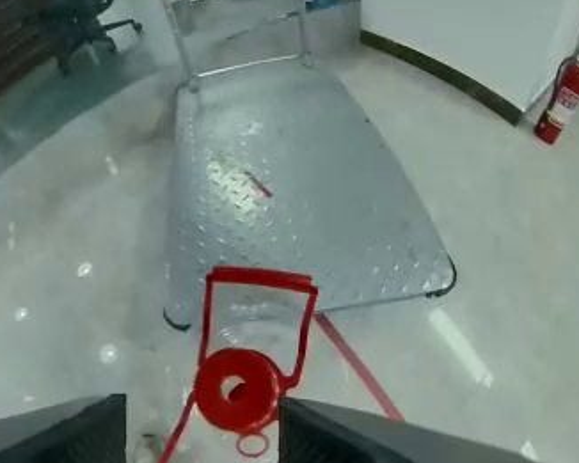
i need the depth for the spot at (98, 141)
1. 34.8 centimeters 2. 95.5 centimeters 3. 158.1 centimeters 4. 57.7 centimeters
2.
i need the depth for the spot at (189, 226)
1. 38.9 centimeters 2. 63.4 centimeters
2.
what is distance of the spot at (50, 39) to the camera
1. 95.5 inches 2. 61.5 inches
2.
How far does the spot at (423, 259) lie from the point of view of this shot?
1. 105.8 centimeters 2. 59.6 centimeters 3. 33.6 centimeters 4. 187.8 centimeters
2.
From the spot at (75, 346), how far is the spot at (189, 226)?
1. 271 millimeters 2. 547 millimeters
2.
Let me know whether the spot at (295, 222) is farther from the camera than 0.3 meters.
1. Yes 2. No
1.
